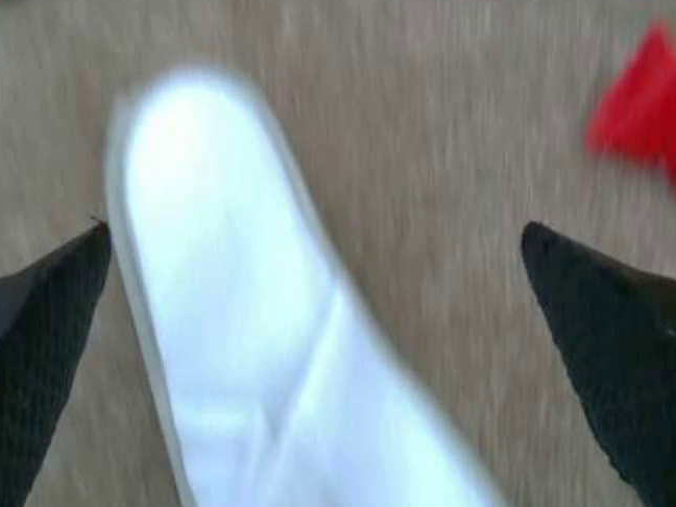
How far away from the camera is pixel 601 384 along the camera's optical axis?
0.339ft

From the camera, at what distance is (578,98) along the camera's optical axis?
0.843ft

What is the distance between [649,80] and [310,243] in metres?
0.166

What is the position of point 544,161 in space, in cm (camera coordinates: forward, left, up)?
(24.4, -9.5, 3.2)

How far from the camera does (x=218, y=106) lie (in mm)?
204

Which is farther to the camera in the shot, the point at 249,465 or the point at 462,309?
the point at 462,309

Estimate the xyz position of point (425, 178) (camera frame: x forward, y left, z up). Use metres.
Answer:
(0.236, -0.039, 0.026)

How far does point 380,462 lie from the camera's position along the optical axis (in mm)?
168

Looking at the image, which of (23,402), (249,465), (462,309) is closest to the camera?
(23,402)

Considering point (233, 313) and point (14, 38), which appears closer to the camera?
point (233, 313)

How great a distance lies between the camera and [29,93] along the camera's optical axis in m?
0.231

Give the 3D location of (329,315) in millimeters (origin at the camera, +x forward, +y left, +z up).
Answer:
(183, 4, -17)

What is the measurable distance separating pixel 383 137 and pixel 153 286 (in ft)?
0.389

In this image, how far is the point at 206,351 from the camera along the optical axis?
0.178m

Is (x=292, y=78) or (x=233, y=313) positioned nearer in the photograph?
(x=233, y=313)

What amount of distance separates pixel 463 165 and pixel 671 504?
163 mm

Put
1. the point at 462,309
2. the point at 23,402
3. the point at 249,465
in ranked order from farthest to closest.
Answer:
the point at 462,309 > the point at 249,465 > the point at 23,402

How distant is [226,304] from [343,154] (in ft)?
0.278

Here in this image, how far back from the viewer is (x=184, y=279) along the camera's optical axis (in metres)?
0.184

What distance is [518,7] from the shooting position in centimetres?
27.1

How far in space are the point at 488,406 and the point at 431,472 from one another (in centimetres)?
4.7

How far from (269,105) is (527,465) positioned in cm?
16.1

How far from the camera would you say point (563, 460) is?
204mm
